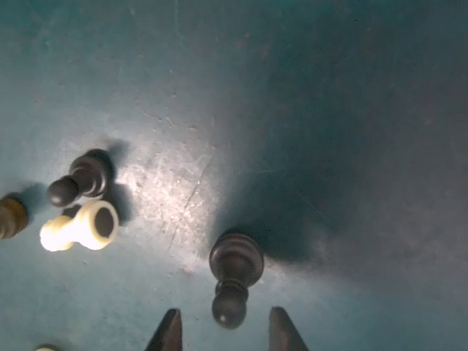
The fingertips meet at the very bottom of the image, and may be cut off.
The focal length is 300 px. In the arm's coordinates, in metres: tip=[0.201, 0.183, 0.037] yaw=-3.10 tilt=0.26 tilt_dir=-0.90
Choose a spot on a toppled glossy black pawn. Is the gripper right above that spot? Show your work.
Toppled glossy black pawn: pixel (234, 267)
Going straight down, the gripper lands at: (218, 329)
Offset right in the picture ≈ 0.002 m
Offset up in the picture ≈ 0.012 m
Picture right, in the arm's axes = (cos(yaw), sin(yaw)) = (cos(-3.10), sin(-3.10)) = (-0.999, -0.042)
Picture up, in the arm's axes = (-sin(yaw), cos(yaw)) = (0.042, -0.999)
Move = offset right × picture right + offset up × picture up = 0.002 × (-0.999, -0.042) + 0.012 × (0.042, -0.999) = (-0.001, -0.012) m
Target = tip + move = (0.201, 0.183) + (-0.001, -0.012) = (0.200, 0.171) m
Distance to move = √((-0.001)² + (-0.012)²) = 0.012 m
Lined up (within 0.02 m)? 0.012 < 0.02, so yes
